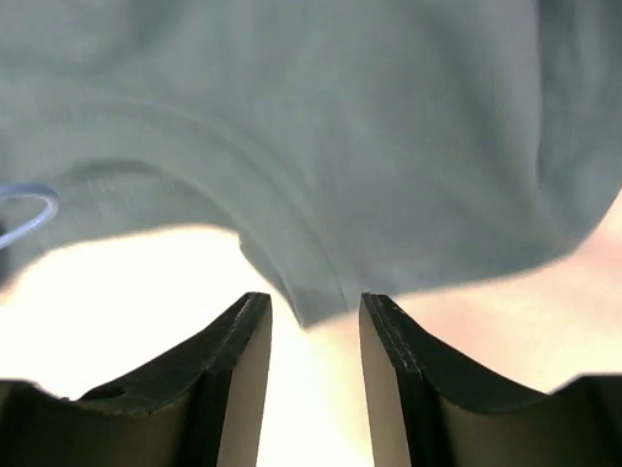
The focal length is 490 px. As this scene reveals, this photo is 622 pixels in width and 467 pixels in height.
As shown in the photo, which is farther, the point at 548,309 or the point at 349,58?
the point at 548,309

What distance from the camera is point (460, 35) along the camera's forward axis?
19.7 centimetres

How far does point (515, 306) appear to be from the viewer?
22.4 cm

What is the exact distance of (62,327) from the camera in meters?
0.233

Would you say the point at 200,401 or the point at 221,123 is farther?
the point at 221,123

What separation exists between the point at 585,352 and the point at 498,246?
0.070 metres

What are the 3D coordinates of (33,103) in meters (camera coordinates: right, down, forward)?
(-0.120, -0.056, 0.209)

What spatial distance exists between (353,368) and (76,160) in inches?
6.26

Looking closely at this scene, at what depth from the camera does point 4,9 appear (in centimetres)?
19.9

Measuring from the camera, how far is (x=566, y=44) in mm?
196

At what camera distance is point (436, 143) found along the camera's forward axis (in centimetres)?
20.7

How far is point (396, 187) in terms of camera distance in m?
0.212

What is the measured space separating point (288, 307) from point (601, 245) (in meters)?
0.145

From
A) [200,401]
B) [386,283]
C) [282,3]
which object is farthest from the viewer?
[386,283]

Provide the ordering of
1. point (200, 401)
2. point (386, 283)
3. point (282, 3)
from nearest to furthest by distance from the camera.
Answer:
point (200, 401) < point (282, 3) < point (386, 283)

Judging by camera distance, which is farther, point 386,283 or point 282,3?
point 386,283

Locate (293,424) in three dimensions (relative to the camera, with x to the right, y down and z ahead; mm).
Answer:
(-9, 96, 242)

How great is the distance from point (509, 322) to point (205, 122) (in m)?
0.166

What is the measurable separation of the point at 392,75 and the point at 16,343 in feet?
0.716

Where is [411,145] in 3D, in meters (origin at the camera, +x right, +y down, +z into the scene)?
(0.043, -0.038, 0.208)

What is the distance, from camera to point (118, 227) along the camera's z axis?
221 mm

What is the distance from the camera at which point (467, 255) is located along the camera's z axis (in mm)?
218

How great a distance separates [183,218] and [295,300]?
63 millimetres
